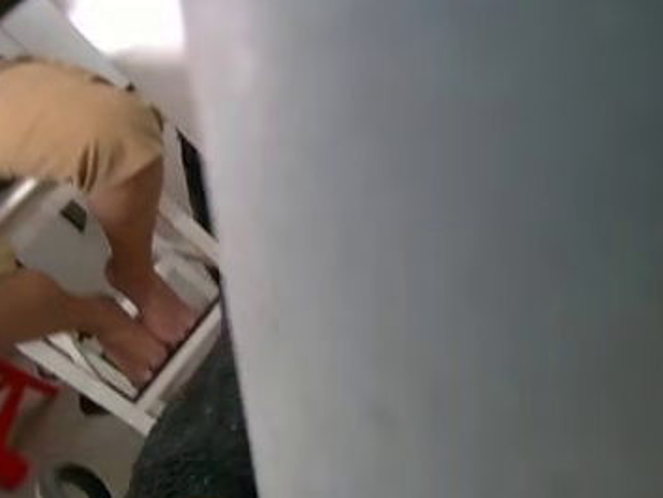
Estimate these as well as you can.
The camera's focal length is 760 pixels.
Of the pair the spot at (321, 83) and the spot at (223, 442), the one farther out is the spot at (223, 442).
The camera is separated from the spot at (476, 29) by 1.8 inches.
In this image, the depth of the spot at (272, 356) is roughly 2.5 inches.
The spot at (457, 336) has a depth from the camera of 2.1 inches.
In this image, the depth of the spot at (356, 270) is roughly 2.2 inches.
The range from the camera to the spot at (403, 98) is 1.9 inches.
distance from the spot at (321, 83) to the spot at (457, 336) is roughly 0.8 inches
